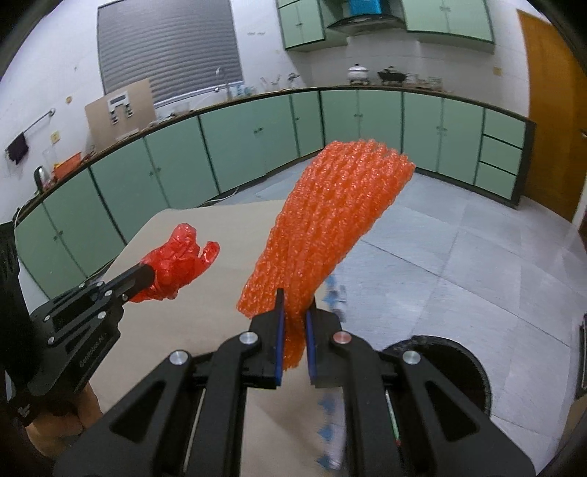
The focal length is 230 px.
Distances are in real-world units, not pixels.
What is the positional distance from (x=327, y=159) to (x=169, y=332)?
1.095 feet

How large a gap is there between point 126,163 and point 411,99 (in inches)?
87.22

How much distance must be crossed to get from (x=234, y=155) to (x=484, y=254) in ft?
6.220

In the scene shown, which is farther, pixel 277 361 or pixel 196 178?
pixel 196 178

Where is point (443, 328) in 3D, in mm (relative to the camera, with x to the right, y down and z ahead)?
(577, 346, 692)

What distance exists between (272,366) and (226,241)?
0.415m

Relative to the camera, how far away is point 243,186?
6.410 ft

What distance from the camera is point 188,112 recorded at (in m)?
1.312

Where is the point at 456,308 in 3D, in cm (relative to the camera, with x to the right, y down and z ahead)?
(68.1, 28.6, 74.4)

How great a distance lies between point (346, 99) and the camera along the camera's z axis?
6.114 feet

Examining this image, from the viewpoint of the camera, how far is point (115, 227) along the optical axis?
1.209 m

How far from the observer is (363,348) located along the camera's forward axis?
2.73 inches

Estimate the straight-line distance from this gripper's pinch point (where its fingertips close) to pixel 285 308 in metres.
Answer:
0.028

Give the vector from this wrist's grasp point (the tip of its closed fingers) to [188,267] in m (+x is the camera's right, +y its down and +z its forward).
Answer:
(-0.089, -0.014, 0.040)

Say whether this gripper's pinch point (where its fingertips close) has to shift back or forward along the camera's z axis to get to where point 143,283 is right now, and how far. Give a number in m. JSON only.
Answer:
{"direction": "forward", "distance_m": 0.023}

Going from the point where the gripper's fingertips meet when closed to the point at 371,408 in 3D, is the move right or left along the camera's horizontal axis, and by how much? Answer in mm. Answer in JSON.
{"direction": "right", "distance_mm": 19}

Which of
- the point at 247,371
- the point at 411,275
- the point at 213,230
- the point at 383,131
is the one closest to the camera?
the point at 247,371

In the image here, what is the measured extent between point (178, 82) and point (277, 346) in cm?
230.1

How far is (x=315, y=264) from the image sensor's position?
0.095 m

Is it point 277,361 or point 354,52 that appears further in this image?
point 354,52

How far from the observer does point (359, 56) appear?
6.086 ft

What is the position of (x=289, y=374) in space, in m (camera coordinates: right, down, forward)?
(-0.007, 0.158, 0.231)

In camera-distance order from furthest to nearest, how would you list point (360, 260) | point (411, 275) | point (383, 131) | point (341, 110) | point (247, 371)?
point (341, 110) > point (383, 131) > point (360, 260) > point (411, 275) > point (247, 371)

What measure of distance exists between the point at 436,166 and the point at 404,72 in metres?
1.111

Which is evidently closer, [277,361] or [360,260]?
[277,361]

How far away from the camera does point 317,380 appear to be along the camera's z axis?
63 mm

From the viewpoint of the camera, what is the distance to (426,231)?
1.153 m
